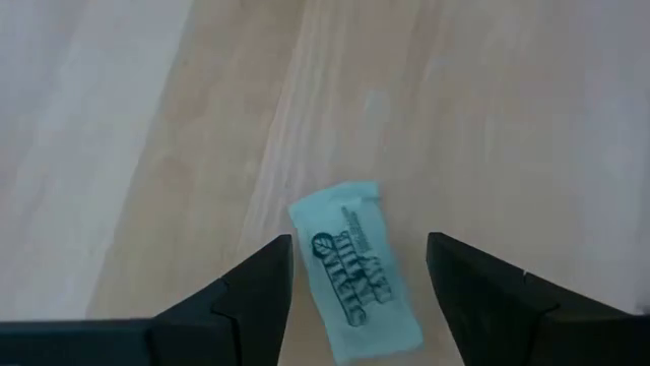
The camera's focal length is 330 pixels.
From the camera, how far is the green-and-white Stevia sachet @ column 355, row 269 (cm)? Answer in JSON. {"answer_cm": 11.2}
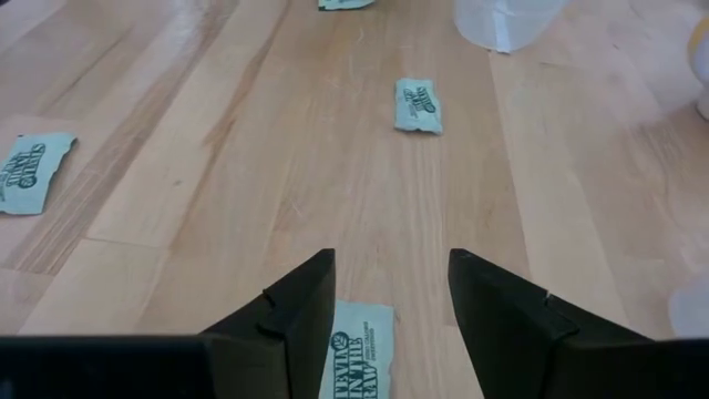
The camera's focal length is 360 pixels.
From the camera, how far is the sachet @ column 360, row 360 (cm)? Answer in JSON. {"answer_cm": 16.4}
